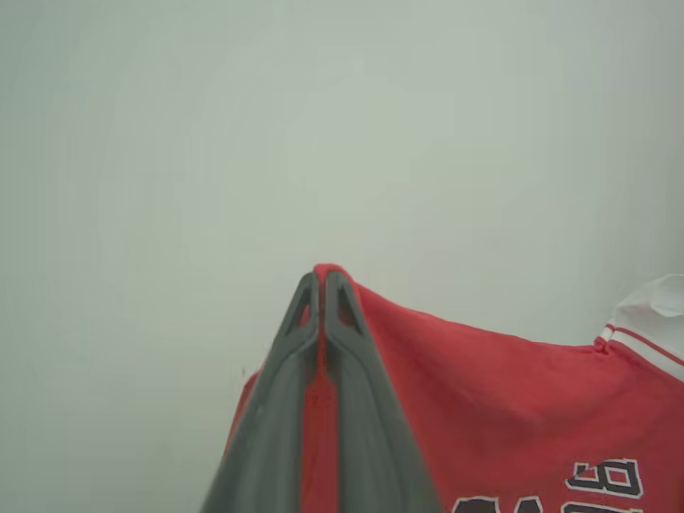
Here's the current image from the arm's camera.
<question>Am I right that the point at (529, 132) is closer to the camera than the point at (110, 263), or not? Yes or no?</question>
<answer>no</answer>
<question>What is the true 3D distance from the point at (167, 239) to the point at (110, 263)? Answer in meters. Tell me briefly.</question>
<answer>Just about 0.066 meters.</answer>
<question>Depth to the point at (167, 239), please. Answer in meters. Tell me briefly.</question>
<answer>0.397 meters.</answer>
<question>How far does the camera sit from the point at (542, 108)? Answer in meters. Tell me briefly.</question>
<answer>Roughly 0.524 meters.</answer>
